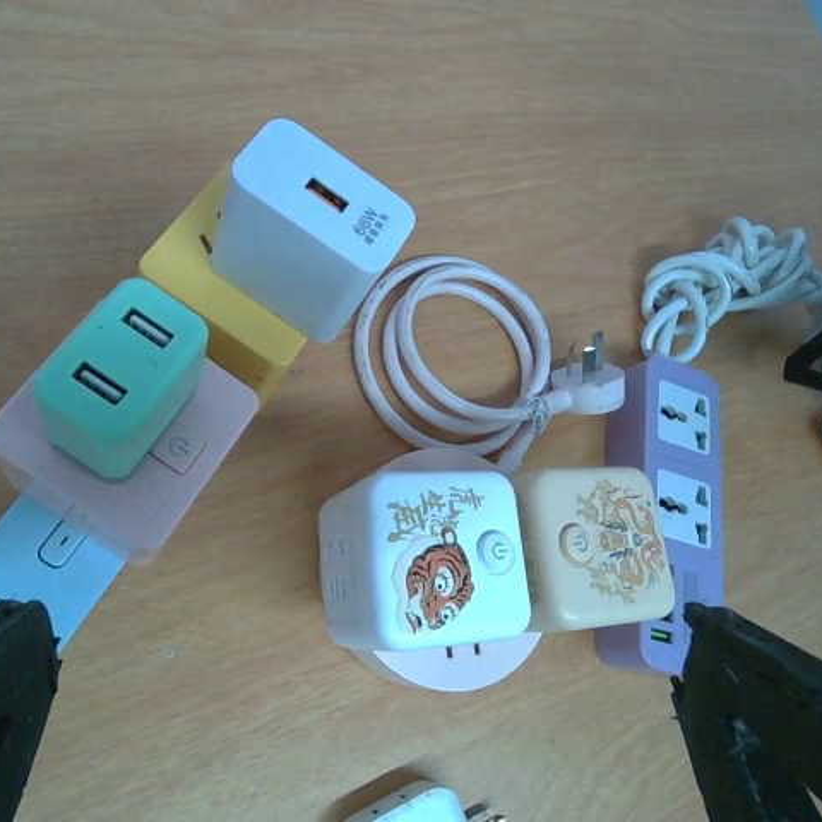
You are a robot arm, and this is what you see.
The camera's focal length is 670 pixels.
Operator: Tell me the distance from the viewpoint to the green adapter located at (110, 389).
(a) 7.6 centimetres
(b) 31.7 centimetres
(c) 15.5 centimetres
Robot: c
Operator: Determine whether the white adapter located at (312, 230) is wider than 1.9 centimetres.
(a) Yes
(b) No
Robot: a
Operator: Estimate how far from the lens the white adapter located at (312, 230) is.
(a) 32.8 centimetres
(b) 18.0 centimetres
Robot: b
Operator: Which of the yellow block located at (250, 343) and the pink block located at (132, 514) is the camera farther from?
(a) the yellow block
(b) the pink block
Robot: a
